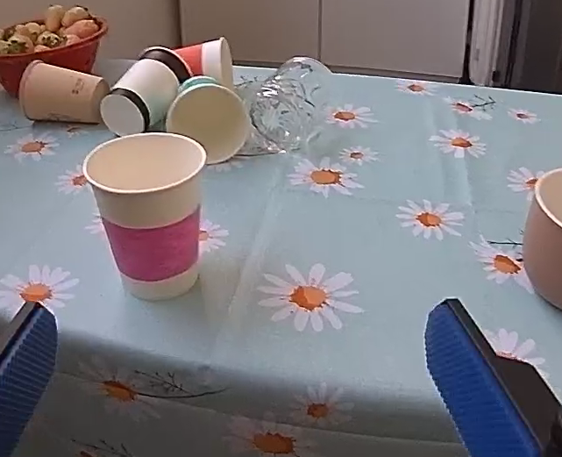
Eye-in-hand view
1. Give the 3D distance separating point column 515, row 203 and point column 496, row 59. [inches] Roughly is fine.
45
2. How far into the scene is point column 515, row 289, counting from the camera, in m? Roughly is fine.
0.35
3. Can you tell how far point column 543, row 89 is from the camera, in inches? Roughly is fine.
48
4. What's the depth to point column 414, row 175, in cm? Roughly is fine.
48
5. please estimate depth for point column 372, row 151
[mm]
519
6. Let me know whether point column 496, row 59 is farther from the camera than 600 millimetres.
yes
